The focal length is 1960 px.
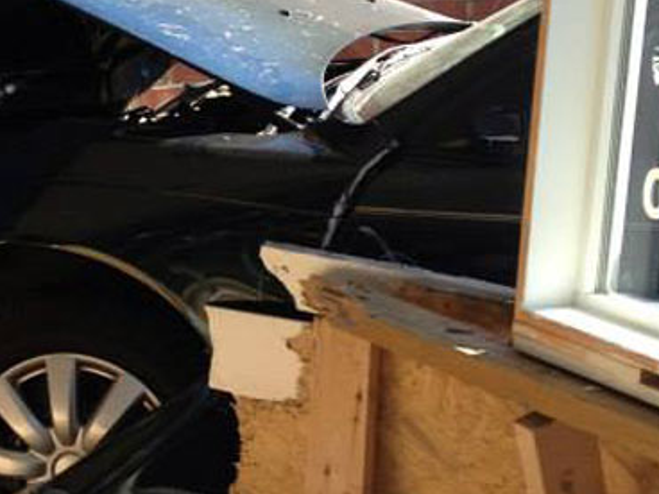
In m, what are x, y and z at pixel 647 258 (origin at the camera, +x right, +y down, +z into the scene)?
(0.50, 0.02, 3.15)

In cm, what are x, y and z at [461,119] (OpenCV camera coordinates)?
(28, -27, 416)

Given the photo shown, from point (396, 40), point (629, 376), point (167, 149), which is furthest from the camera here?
point (396, 40)

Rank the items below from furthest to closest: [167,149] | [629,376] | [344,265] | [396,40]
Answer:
[396,40] → [167,149] → [344,265] → [629,376]

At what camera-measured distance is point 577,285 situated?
3270 millimetres

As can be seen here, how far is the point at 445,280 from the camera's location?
3.74 m

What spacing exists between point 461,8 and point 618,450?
563cm

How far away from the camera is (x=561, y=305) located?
129 inches

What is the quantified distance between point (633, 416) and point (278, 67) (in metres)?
1.71

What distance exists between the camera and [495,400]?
354cm

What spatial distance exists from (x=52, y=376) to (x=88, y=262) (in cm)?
28

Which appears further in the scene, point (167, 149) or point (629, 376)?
point (167, 149)

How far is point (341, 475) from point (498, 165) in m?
0.78

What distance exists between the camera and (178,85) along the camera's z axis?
697 cm

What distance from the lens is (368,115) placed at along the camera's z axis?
428 cm

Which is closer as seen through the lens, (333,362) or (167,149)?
(333,362)

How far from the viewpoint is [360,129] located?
423cm

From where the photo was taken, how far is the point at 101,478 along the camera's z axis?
167 inches

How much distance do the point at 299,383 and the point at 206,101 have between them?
3.72 feet

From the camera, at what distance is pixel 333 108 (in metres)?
4.42

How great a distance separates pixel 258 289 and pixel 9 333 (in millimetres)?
639

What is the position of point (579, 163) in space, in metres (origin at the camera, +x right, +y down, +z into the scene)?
(0.41, -0.14, 3.22)

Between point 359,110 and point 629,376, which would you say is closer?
point 629,376
